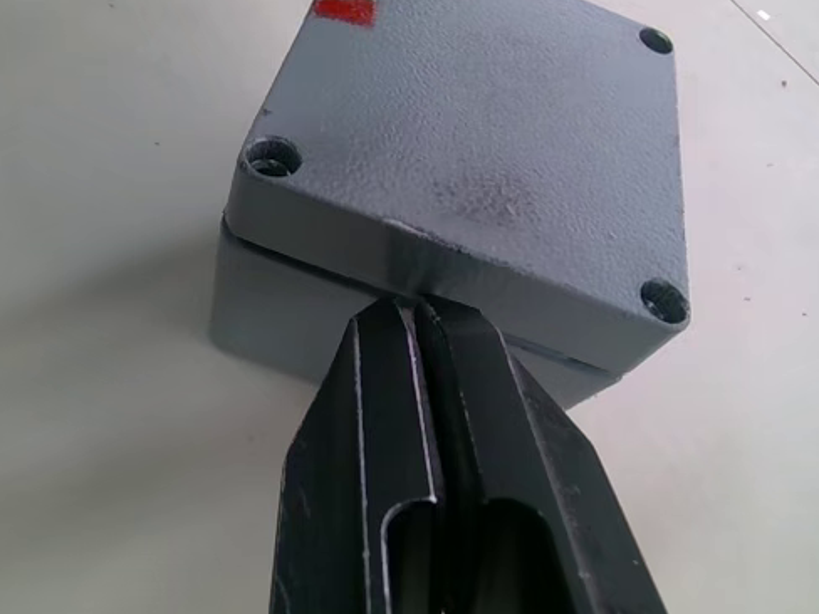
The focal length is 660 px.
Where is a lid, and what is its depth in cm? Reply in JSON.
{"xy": [484, 143], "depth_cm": 10.2}
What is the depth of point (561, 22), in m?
0.127
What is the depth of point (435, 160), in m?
0.097
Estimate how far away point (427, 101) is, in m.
0.104
